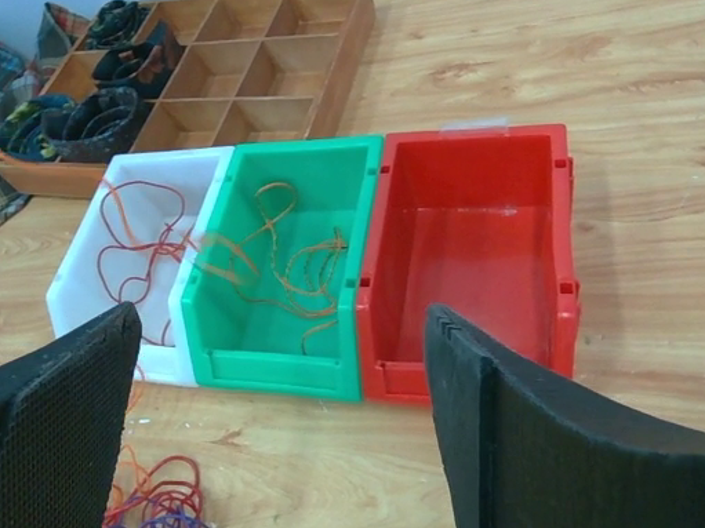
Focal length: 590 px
Prompt: Which way should the white plastic bin at x=184, y=170 be pushed to move it toward the nearest side edge of the photo, right or left?
Response: left

Prompt: With the camera turning leftward, would whatever is at the centre of the current view leave the shot earlier or later than the white plastic bin at x=184, y=170?
Response: earlier

